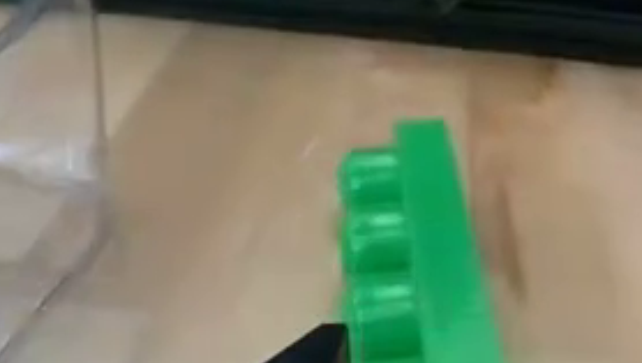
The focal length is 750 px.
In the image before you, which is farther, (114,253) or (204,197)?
(204,197)

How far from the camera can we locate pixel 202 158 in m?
0.300

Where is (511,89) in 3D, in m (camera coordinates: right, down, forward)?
(0.093, -0.045, 0.357)

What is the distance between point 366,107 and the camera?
337mm

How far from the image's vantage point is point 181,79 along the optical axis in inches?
13.88

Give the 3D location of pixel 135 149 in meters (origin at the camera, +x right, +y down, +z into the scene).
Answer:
(-0.071, -0.012, 0.304)

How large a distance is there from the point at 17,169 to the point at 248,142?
0.085 m

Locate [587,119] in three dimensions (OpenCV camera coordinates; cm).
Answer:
(12.4, -2.9, 33.6)

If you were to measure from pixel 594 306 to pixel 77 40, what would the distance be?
275mm

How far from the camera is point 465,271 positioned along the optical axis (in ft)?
0.641

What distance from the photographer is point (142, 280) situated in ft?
0.793

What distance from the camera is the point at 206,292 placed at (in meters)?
0.238

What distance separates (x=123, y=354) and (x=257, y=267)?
5.1 centimetres

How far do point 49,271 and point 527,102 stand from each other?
0.217m

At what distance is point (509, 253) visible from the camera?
0.838 ft

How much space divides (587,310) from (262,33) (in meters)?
0.232

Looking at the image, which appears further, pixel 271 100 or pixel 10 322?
pixel 271 100

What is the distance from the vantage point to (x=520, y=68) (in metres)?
0.374

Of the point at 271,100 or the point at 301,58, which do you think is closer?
the point at 271,100

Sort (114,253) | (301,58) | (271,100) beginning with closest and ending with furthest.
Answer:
1. (114,253)
2. (271,100)
3. (301,58)

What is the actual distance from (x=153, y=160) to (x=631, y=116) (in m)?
0.213

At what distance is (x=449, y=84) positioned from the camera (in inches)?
14.07

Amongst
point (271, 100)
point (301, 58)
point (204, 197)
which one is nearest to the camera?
point (204, 197)
